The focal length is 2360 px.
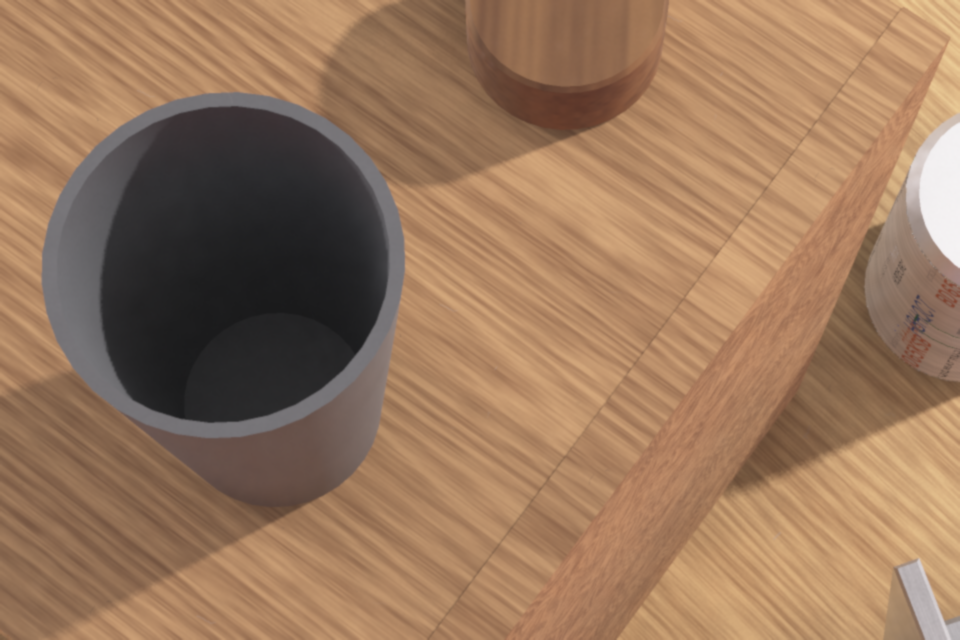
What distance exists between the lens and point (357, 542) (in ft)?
1.82

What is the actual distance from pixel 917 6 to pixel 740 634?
26.8 centimetres

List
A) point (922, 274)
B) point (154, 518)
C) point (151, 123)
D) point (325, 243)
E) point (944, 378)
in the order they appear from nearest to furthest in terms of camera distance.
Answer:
point (151, 123) < point (325, 243) < point (154, 518) < point (922, 274) < point (944, 378)

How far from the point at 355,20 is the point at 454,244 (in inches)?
2.55

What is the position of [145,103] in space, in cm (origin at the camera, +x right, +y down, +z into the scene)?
(-8.3, -5.4, 58.9)

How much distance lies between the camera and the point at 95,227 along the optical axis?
480mm

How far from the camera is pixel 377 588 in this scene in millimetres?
552

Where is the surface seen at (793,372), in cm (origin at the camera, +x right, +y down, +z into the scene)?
(11.0, 1.8, 83.1)

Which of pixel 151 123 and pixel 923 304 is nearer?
pixel 151 123

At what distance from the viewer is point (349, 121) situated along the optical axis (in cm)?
58.7

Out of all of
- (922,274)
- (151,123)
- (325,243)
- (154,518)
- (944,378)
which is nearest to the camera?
(151,123)

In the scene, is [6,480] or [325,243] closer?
[325,243]

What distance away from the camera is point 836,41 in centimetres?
59.1

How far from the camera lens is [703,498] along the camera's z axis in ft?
2.71

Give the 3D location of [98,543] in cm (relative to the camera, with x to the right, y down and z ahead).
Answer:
(-9.0, 5.3, 55.6)

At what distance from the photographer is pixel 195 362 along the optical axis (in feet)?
1.85

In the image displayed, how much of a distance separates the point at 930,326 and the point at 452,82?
326 mm

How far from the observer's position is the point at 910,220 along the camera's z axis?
32.18 inches

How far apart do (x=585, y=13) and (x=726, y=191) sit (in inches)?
2.23

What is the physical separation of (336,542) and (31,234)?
0.356ft

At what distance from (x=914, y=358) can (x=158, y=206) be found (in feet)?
1.52

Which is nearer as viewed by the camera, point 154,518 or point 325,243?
point 325,243

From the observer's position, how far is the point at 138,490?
1.837 ft
